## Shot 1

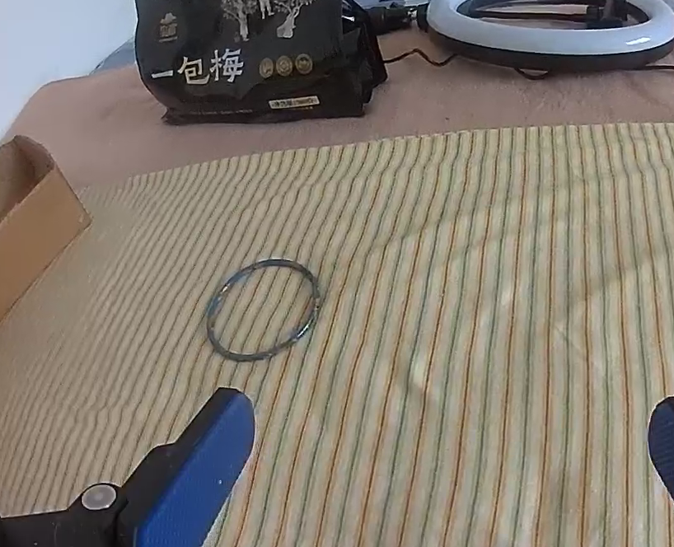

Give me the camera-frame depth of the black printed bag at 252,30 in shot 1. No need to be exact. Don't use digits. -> thirty-nine centimetres
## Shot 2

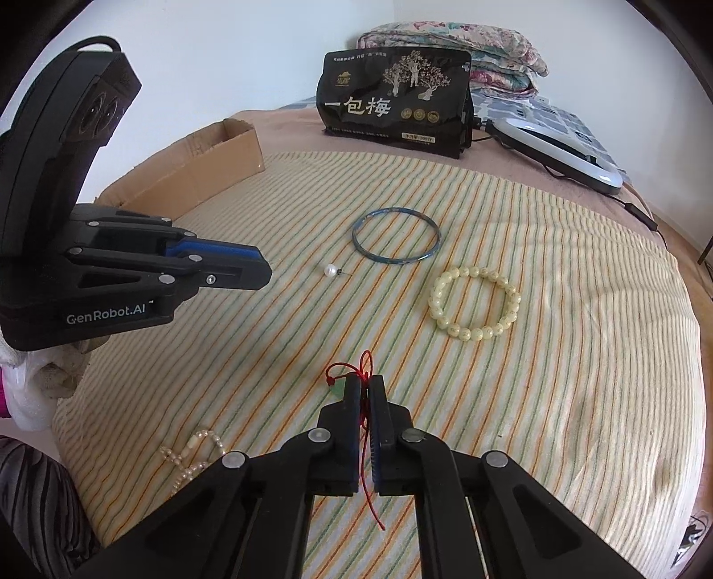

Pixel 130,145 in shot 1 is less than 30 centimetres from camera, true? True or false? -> false
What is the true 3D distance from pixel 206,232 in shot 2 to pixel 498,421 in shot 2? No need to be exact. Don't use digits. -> twenty-nine centimetres
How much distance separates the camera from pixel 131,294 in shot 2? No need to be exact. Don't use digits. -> seven centimetres
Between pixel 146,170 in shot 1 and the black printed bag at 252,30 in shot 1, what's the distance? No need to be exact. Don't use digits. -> sixteen centimetres
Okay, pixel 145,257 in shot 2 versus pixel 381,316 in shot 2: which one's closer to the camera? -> pixel 145,257 in shot 2
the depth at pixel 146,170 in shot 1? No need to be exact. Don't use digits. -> forty-four centimetres
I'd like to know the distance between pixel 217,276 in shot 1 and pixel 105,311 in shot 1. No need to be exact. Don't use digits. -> nine centimetres
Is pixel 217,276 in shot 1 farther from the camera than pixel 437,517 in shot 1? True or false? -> true
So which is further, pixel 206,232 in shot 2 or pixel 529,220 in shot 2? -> pixel 206,232 in shot 2
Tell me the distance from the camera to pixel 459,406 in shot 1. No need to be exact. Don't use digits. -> twenty-two centimetres
